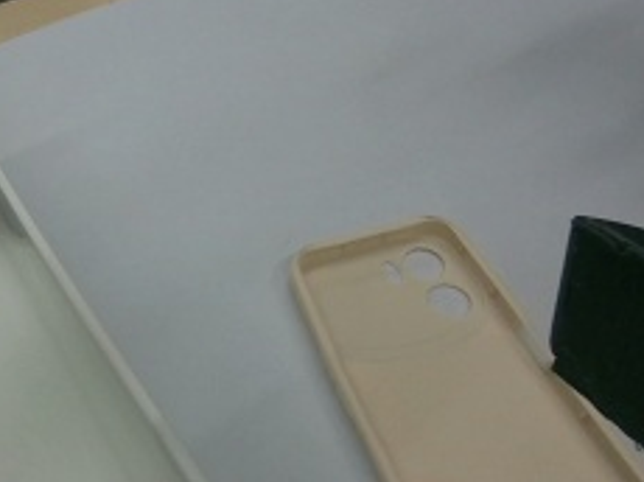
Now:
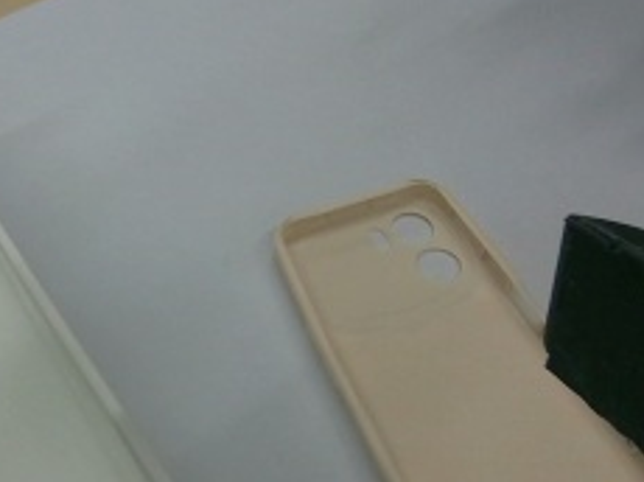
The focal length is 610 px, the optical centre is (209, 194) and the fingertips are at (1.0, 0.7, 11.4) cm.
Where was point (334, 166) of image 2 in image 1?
[349, 199]
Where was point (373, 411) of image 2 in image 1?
[383, 437]
